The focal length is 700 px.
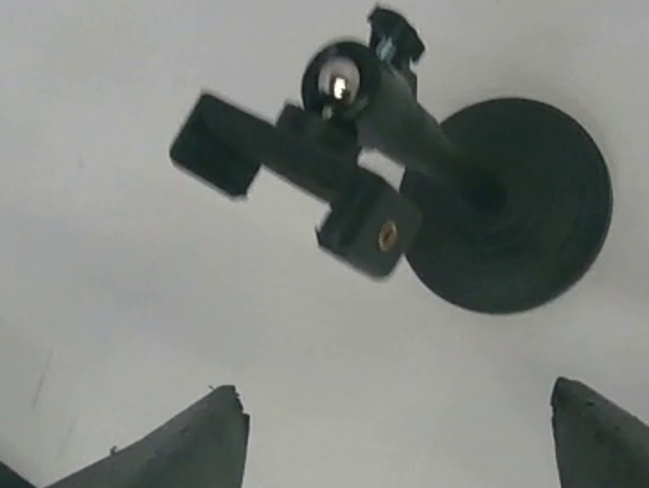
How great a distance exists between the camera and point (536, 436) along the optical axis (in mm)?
332

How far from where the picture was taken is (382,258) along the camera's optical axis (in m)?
0.20

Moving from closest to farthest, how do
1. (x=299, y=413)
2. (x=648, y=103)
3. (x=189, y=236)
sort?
(x=648, y=103) < (x=299, y=413) < (x=189, y=236)

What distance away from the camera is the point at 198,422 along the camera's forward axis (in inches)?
4.70

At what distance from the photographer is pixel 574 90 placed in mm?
355

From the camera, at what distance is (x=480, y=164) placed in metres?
0.33

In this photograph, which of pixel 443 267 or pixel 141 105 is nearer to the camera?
pixel 443 267

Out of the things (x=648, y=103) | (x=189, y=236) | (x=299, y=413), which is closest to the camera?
(x=648, y=103)

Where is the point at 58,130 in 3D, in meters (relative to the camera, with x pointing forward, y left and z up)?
(0.541, 0.190, 0.080)

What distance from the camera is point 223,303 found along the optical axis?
0.44 meters

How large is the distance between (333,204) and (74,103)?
39.7 cm

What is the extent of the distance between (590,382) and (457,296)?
79 mm

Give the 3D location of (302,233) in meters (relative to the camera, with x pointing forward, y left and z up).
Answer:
(0.421, 0.012, 0.006)

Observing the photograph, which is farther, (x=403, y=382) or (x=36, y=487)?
(x=36, y=487)

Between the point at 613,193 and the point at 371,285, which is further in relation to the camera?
the point at 371,285

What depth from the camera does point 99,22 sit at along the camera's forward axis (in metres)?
0.54

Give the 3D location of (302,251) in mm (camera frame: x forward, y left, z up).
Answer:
(419, 12, -5)

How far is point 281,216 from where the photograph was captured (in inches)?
16.96

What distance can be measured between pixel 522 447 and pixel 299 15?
11.41 inches

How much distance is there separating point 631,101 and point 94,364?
371 mm

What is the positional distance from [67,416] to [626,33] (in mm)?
420

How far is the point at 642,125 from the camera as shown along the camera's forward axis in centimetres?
33.5

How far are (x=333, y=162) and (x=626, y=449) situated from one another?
12.2 cm
